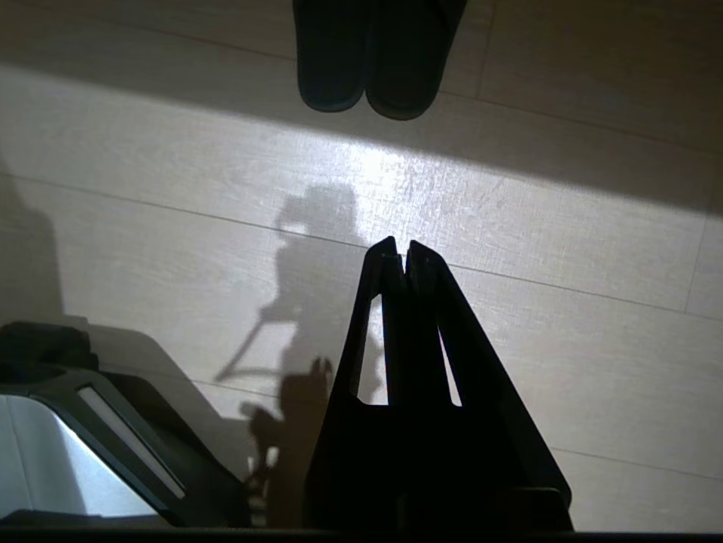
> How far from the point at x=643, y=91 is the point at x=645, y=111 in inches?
~0.9 inches
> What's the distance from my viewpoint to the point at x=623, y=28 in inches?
~22.3 inches
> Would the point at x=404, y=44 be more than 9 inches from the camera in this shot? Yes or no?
yes
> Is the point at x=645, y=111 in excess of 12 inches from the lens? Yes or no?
yes
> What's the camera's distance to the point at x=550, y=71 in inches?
~22.2 inches
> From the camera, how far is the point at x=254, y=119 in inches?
~22.2 inches
